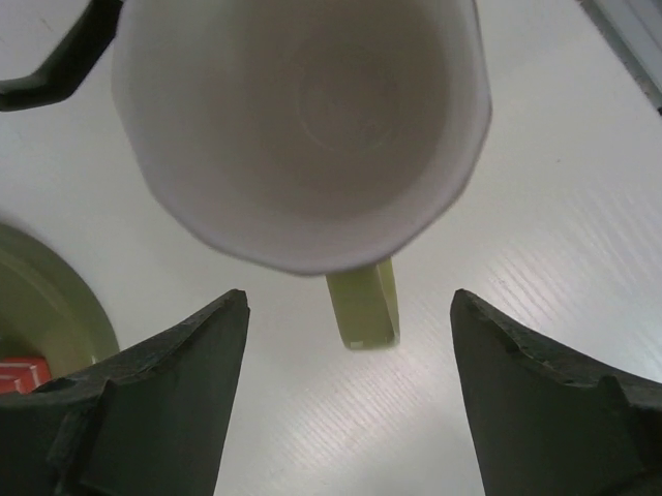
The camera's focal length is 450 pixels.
**If I want a cropped picture showing the handle at pixel [90, 43] without the mug at pixel [303, 105], should I cut from the left or right side?**
right

**A guess about which side of the mug at pixel [303, 105] the handle at pixel [90, 43] is on turned out correct. Which side was guessed, right or left?**
left

